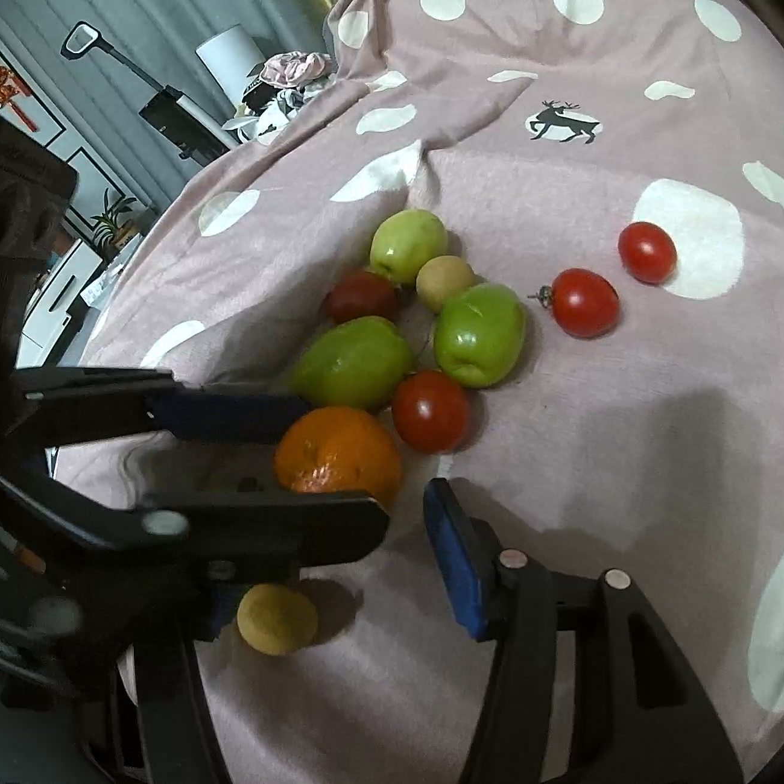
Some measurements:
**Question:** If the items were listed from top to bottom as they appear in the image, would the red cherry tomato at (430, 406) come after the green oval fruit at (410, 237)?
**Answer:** yes

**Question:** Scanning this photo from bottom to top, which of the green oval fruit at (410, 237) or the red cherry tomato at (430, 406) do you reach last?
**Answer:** the green oval fruit

